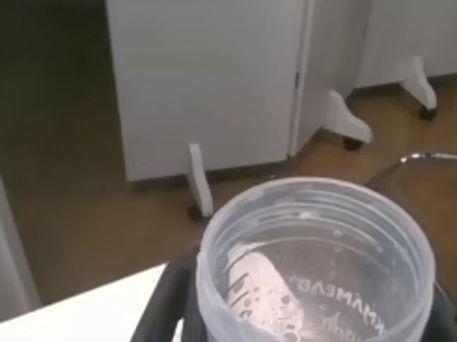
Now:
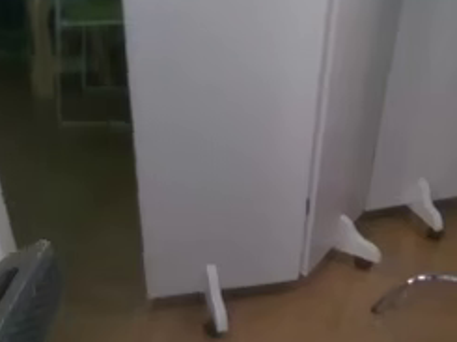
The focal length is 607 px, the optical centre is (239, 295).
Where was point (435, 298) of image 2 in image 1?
[429, 177]
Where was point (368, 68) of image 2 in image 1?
out of view
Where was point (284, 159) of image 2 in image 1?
[272, 23]
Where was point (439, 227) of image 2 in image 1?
[432, 105]
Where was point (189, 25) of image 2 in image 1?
out of view
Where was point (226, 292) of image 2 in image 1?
[210, 174]
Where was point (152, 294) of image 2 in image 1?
[131, 177]
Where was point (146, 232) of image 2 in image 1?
[123, 107]
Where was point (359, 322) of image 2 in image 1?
hidden
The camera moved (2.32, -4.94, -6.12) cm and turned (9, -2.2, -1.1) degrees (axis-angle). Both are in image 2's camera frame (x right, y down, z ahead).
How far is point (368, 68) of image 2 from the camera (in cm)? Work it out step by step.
Same point in image 1: out of view, so can't triangulate
Depth ≈ 144.8 cm
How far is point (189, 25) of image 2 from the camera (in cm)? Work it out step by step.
Same point in image 1: out of view, so can't triangulate
Depth ≈ 111.9 cm
